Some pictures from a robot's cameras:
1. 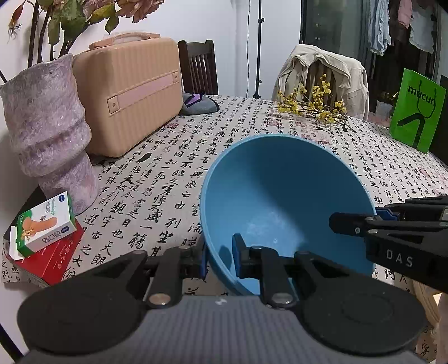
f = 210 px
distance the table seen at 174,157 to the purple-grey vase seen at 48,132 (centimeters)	26.4
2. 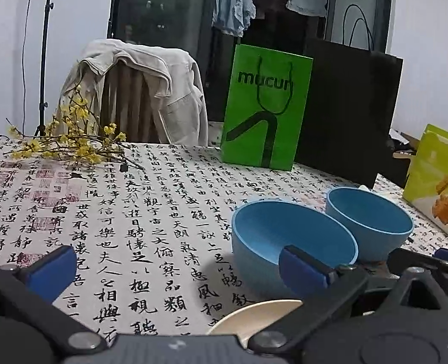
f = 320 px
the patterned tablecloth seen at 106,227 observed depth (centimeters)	42.2
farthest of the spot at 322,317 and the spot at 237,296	spot at 237,296
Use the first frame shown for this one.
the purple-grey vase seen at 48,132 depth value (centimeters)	19.8
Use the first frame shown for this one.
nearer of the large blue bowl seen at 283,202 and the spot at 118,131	large blue bowl seen at 283,202
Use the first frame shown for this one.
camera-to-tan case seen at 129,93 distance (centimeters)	37.2
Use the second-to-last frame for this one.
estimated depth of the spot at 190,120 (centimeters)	58.6
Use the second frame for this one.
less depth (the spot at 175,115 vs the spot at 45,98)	spot at 175,115
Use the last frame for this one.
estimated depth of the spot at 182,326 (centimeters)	29.1
